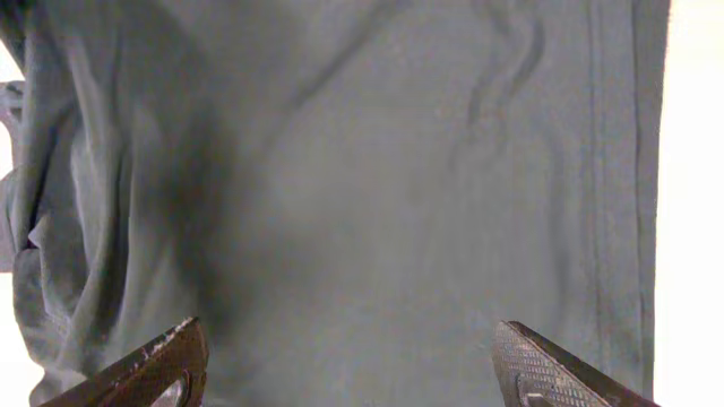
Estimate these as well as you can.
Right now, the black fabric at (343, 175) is 0.170 m from the gripper tips.
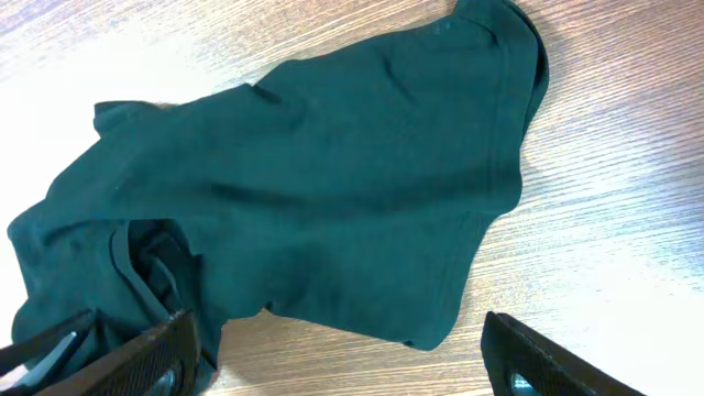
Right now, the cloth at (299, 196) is 0.166 m from the gripper tips.
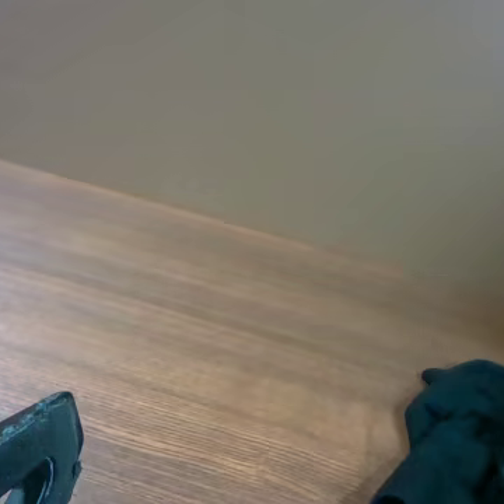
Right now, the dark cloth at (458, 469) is 0.264 m from the gripper tips.
